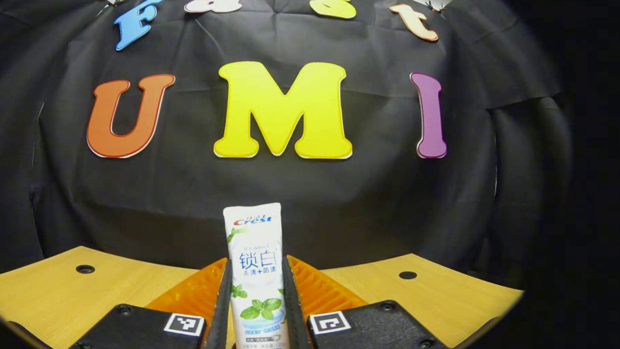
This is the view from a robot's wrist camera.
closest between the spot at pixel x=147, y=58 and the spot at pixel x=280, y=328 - The spot at pixel x=280, y=328.
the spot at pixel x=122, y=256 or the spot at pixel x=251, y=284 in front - The spot at pixel x=251, y=284.
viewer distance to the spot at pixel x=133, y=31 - 40.8 centimetres.
